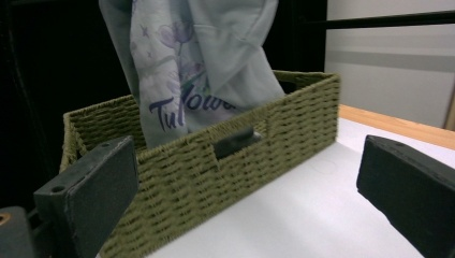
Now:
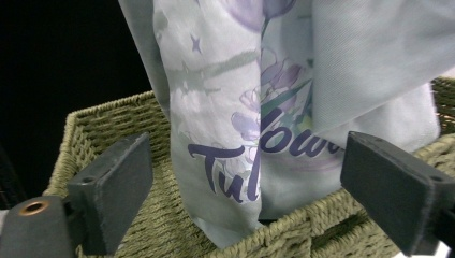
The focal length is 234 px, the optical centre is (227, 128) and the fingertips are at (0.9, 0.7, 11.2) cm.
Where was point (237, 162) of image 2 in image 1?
[171, 105]
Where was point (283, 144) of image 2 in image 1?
[198, 104]
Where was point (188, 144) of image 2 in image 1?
[149, 105]
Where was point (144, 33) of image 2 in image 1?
[125, 52]
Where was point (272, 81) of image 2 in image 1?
[187, 71]
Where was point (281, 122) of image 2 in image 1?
[195, 91]
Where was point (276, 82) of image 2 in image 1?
[189, 71]
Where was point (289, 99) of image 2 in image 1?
[197, 79]
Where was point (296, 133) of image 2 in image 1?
[204, 97]
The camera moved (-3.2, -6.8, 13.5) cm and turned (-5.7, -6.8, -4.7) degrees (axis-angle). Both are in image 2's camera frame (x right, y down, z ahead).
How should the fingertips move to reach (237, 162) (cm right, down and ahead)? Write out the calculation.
Match in image 1: (171, 105)
Lens distortion: small
With the camera's turn undone = (171, 105) rotated by (5.7, 6.8, 4.7) degrees = (202, 79)
Disparity in y = 79 - 162 = -83 px
Pixels from centre = 79 - 128 = -49 px
Depth = (focal length × move down - pixels from centre × move ahead) / disparity = (234 × (-6.8) - (-49) × 13.5) / (-83) = (-1591.2 - (-661.5)) / (-83) = -929.7 / (-83) = 11.2 cm
Right of the camera = (x - centre x) × depth / focal length = (237 - 227) × 11.2 / 234 = 0.5 cm
Down from the camera = (y - centre y) × depth / focal length = (162 - 128) × 11.2 / 234 = 1.6 cm
Offset = (right, down, depth) - fingertips = (0.5, 1.6, 11.2) - (0.9, 0.7, 11.2) = (-0.4, 0.9, 0.0) cm
If I closed now, would that point be between the fingertips? yes
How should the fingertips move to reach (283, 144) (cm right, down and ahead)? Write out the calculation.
Match in image 1: (198, 104)
Lens distortion: small
With the camera's turn undone = (198, 104) rotated by (5.7, 6.8, 4.7) degrees = (229, 79)
Disparity in y = 79 - 144 = -65 px
Pixels from centre = 79 - 128 = -49 px
Depth = (focal length × move down - pixels from centre × move ahead) / disparity = (234 × (-6.8) - (-49) × 13.5) / (-65) = (-1591.2 - (-661.5)) / (-65) = -929.7 / (-65) = 14.3 cm
Right of the camera = (x - centre x) × depth / focal length = (283 - 227) × 14.3 / 234 = 3.4 cm
Down from the camera = (y - centre y) × depth / focal length = (144 - 128) × 14.3 / 234 = 1.0 cm
Offset = (right, down, depth) - fingertips = (3.4, 1.0, 14.3) - (0.9, 0.7, 11.2) = (2.5, 0.3, 3.1) cm
If I closed now, would that point be between the fingertips? no
